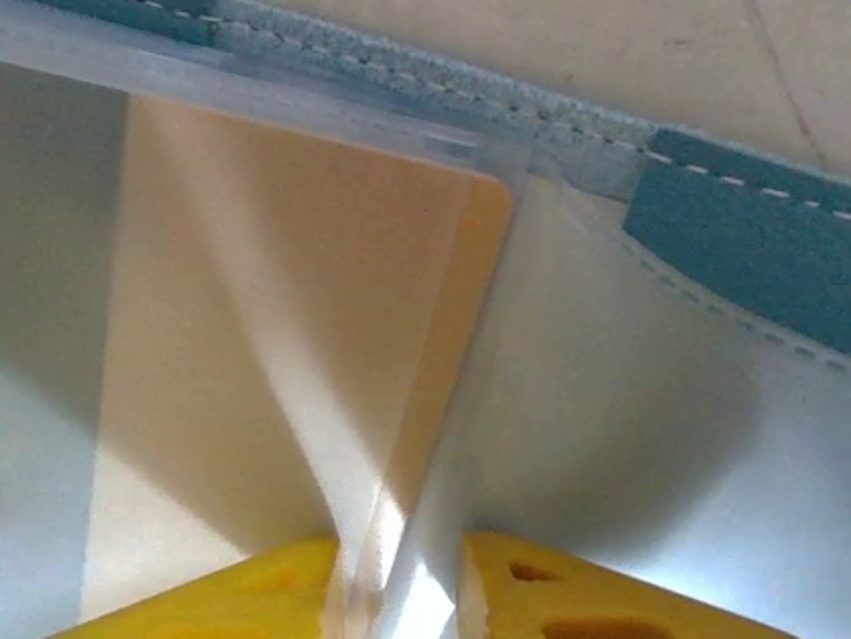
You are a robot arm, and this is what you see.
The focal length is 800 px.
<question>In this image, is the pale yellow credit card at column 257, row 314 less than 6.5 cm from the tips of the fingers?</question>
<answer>yes</answer>
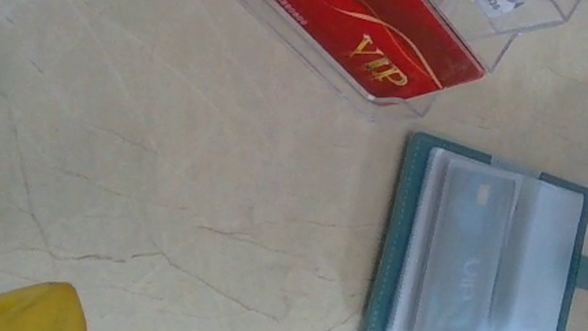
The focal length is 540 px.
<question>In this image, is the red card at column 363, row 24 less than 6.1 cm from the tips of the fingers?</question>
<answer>no</answer>
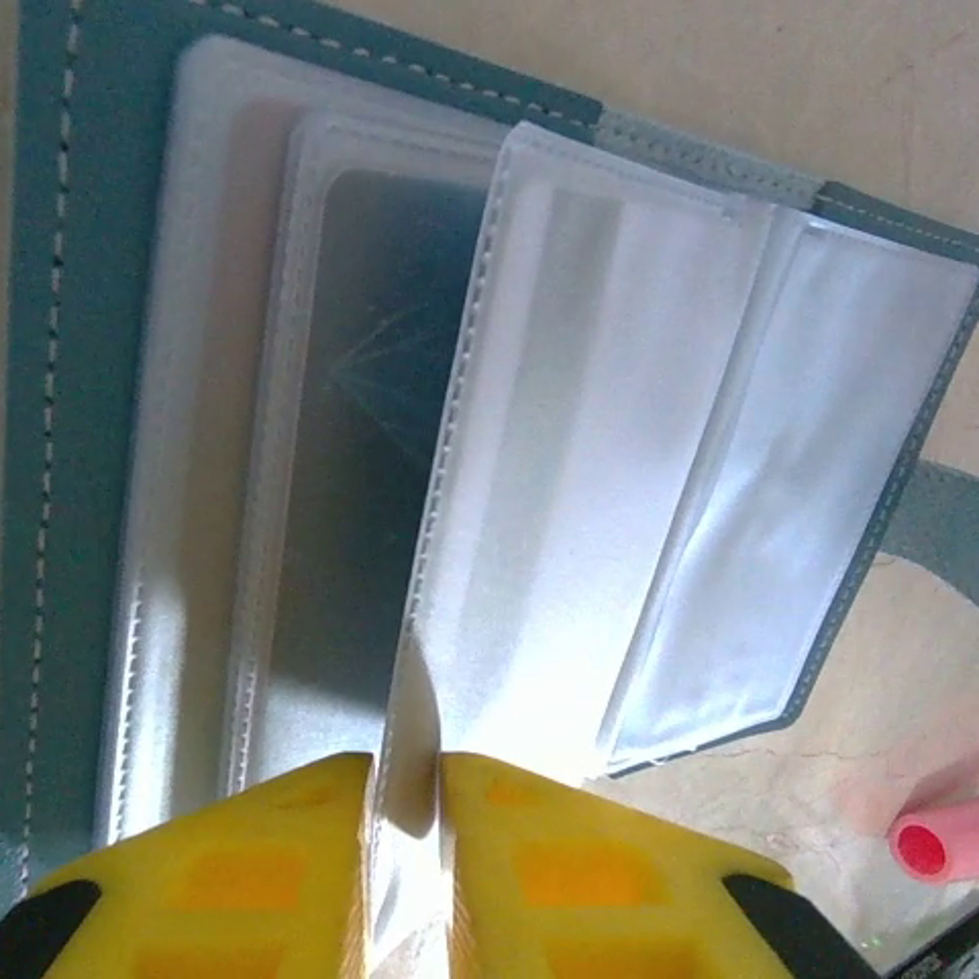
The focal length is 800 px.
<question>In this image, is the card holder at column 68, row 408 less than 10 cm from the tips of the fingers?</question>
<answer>yes</answer>
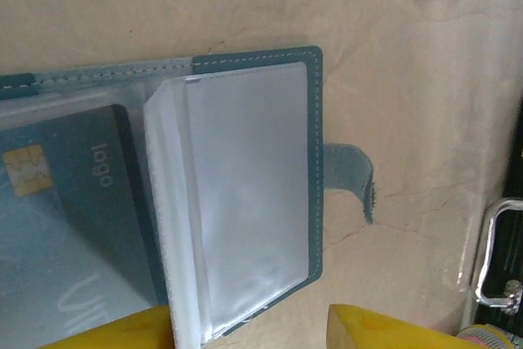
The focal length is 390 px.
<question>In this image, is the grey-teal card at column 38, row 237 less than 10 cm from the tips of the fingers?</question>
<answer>yes</answer>
